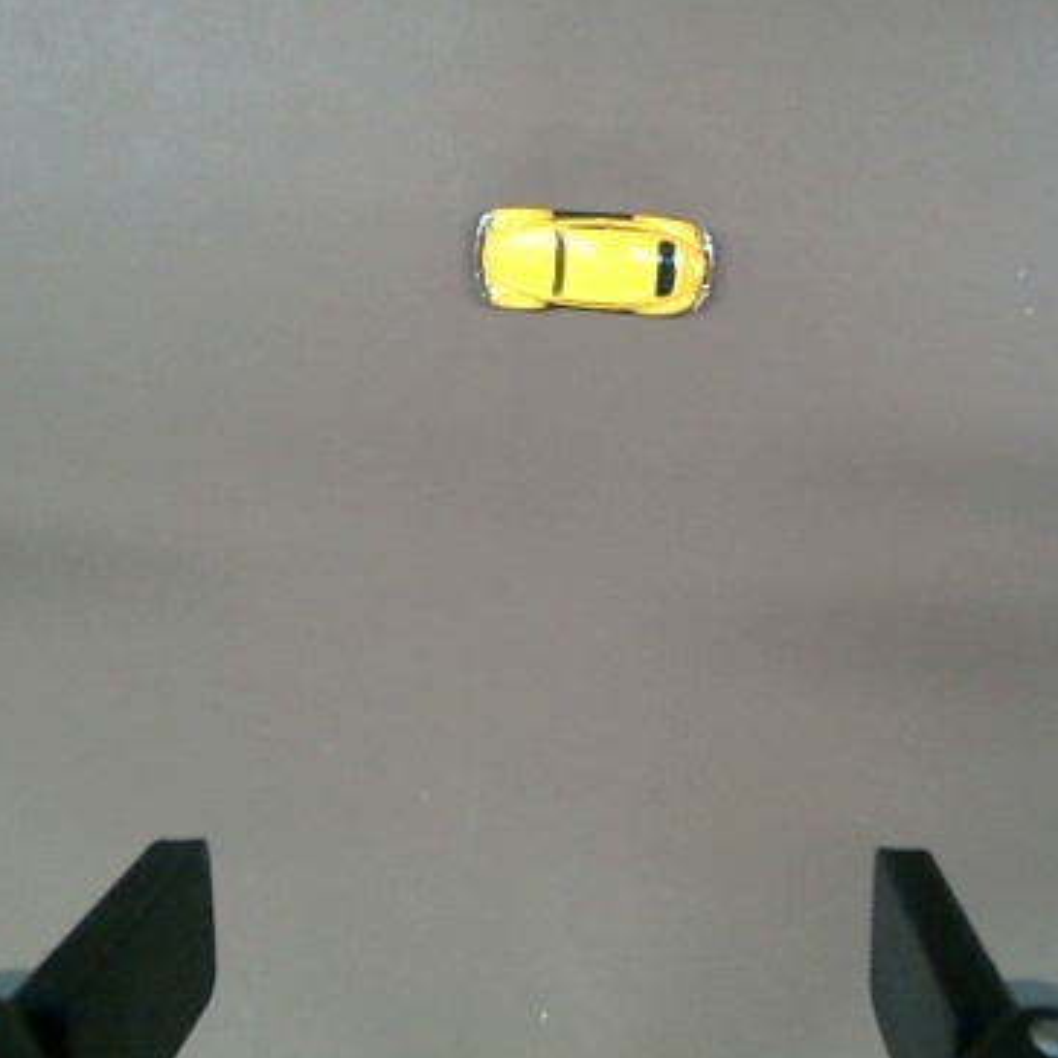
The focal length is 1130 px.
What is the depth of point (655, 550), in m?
0.58
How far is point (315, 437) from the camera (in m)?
0.56
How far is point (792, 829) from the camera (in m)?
0.61
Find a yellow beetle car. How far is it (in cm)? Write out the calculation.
Pixel: (544, 257)
Edge pixels: (474, 256), (712, 266)
Size in the image = √((712 - 474)² + (266 - 256)²) = 238 px
Actual size ≈ 11.1 cm
Distance = focal length × actual size / size in the image = 1130 × 11.1 / 238 = 52.7 cm
